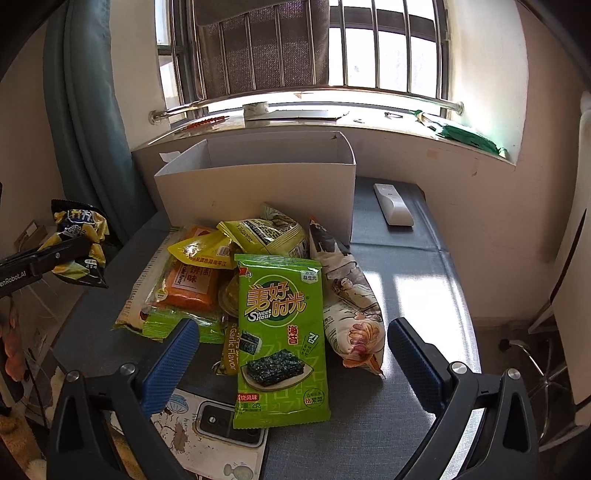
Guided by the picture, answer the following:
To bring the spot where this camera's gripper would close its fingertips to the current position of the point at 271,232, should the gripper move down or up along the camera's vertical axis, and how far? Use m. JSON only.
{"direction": "up", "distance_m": 0.059}

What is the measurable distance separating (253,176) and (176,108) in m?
0.859

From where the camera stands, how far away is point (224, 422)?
0.144m

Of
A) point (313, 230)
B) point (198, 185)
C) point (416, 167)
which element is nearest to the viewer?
point (313, 230)

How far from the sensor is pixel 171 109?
0.722 meters

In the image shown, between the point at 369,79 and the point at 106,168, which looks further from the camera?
the point at 369,79

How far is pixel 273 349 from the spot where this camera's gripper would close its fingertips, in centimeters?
4.8

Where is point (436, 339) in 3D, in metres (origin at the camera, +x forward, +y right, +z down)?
(0.193, 0.154, 0.090)

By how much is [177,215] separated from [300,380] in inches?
11.69

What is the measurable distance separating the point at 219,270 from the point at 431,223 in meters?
0.352

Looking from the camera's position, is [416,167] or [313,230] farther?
[416,167]

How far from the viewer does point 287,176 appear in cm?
25.7

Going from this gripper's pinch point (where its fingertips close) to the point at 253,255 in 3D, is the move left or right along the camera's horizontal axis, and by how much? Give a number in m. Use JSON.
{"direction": "left", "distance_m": 0.034}

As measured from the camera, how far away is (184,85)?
797 millimetres

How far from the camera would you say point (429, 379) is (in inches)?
2.53

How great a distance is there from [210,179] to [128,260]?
216mm

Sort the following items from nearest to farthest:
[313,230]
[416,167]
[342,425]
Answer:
[342,425]
[313,230]
[416,167]

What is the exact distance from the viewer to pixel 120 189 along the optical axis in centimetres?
54.9

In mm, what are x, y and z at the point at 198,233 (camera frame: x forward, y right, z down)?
(273, -117, -27)

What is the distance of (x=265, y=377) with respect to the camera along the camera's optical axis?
0.490ft

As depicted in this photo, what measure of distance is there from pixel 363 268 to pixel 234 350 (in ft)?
0.609

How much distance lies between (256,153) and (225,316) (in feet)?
1.164

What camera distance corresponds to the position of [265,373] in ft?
0.493

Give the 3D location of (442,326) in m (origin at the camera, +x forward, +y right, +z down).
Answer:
(0.203, 0.169, 0.079)

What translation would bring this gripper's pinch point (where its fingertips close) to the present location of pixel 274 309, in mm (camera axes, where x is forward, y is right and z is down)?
(45, -13, 6)

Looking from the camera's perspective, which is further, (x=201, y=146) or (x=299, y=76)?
(x=299, y=76)

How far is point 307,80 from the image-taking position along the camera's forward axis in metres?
0.710
